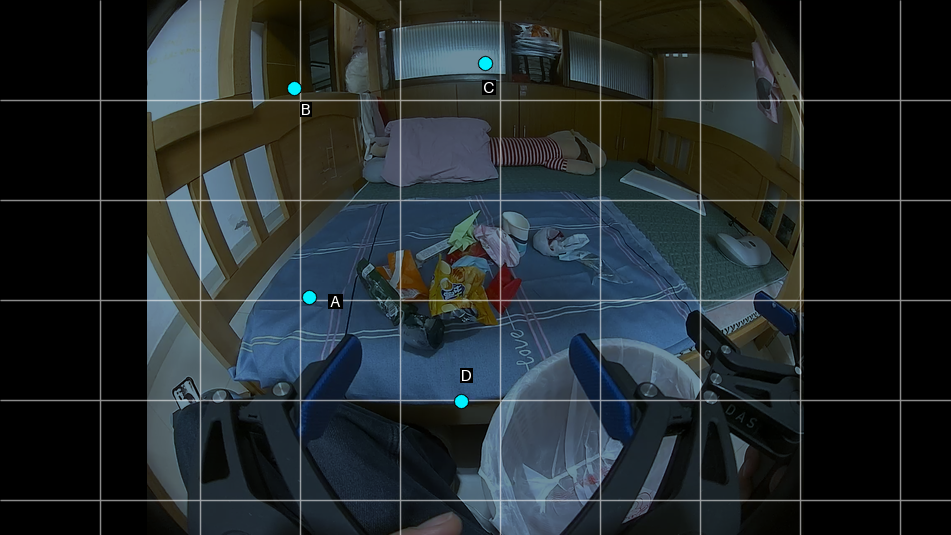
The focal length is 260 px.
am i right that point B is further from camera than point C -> yes
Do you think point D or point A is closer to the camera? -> point D
